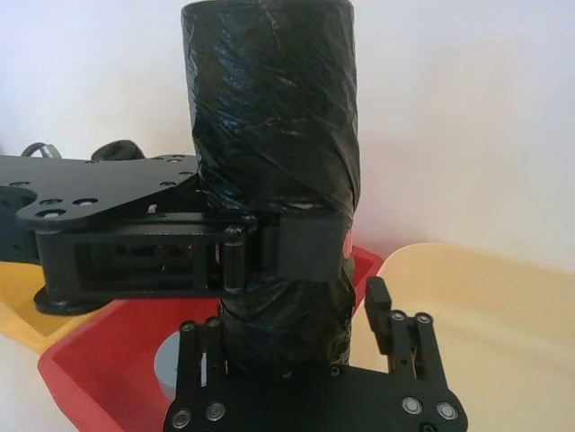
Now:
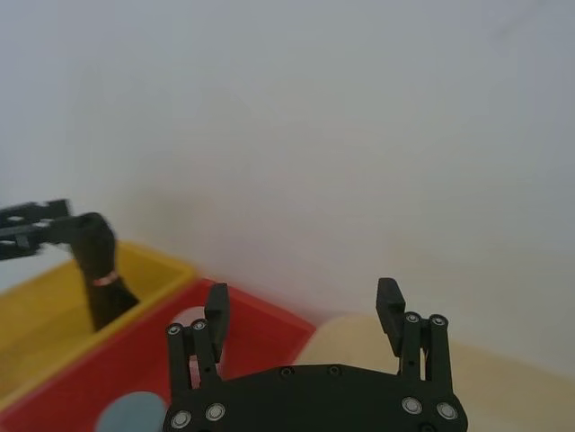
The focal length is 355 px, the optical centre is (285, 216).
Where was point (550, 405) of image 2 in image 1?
out of view
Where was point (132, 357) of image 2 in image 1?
hidden
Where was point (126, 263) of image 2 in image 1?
hidden
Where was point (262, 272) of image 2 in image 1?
hidden
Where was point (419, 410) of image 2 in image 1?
on the gripper
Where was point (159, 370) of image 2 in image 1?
[206, 308]
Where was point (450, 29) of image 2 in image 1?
out of view
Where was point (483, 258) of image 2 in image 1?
out of view
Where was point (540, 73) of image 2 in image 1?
out of view
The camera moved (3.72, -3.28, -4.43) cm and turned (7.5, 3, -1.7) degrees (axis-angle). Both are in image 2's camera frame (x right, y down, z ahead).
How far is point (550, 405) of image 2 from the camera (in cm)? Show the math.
Match in image 1: out of view, so can't triangulate
Depth ~ 29.0 cm
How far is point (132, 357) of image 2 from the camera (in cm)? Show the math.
Match in image 1: hidden, so can't triangulate
Depth ~ 38.3 cm
